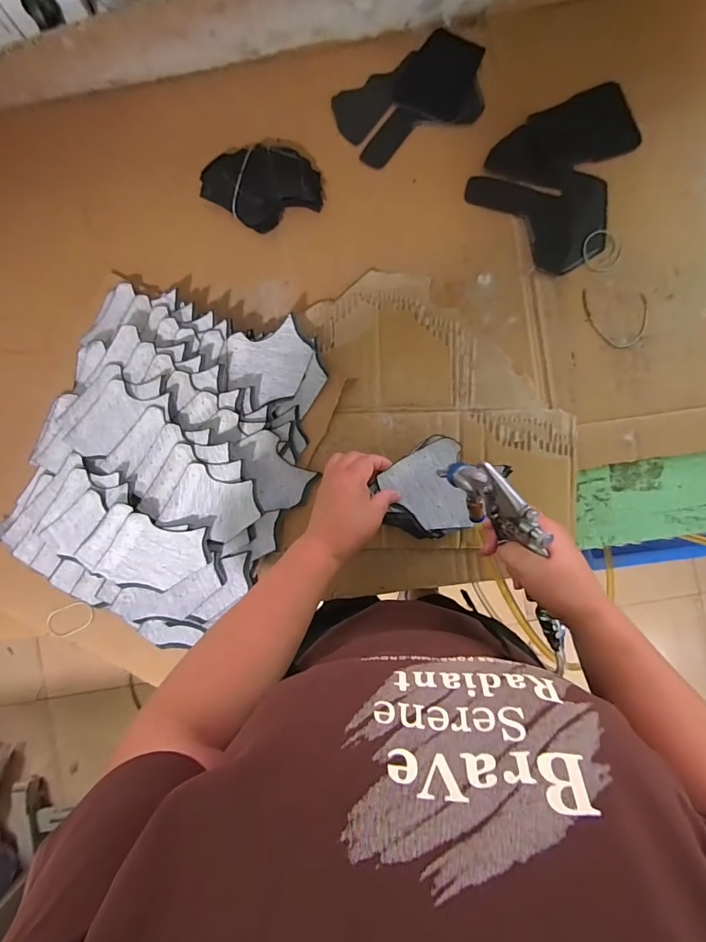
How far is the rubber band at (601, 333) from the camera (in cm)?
54.7
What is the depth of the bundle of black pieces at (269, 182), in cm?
57.3
